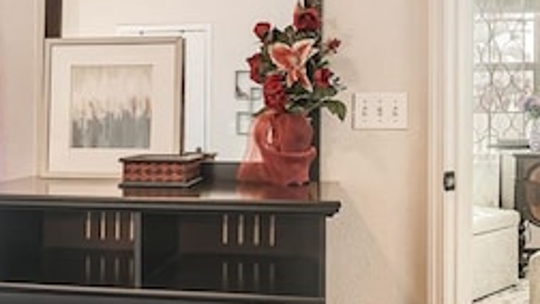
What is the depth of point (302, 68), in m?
1.996
